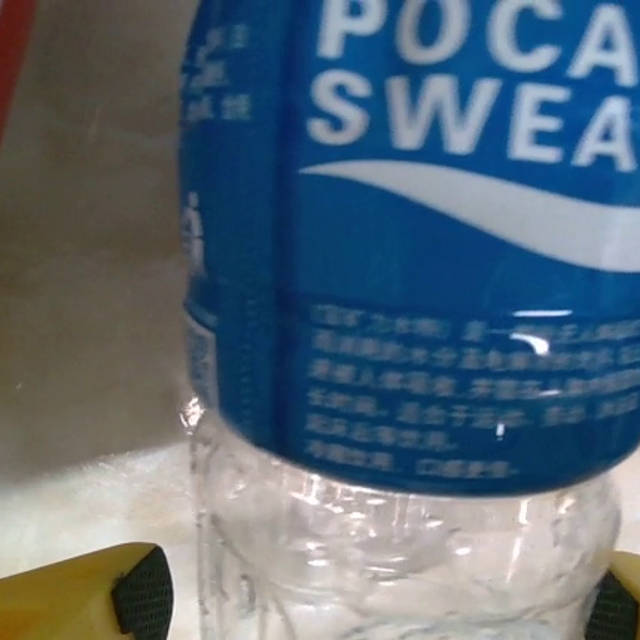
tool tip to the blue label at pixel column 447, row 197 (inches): 2.5
